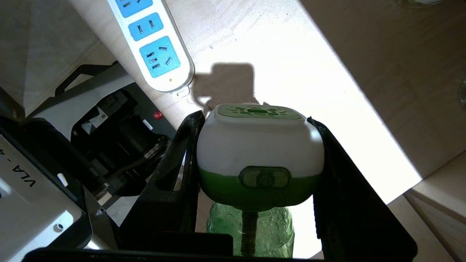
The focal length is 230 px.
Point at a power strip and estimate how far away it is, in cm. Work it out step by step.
Location: (143, 15)
Edges: (131, 50), (176, 28)
Size in pixels = √((176 − 131)² + (50 − 28)²) = 50 px
Real size ≈ 6.3 cm
Depth = focal length × real size / size in pixels = 230 × 6.3 / 50 = 29.0 cm
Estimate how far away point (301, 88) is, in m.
0.293
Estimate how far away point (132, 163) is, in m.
0.821
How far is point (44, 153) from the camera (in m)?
0.352
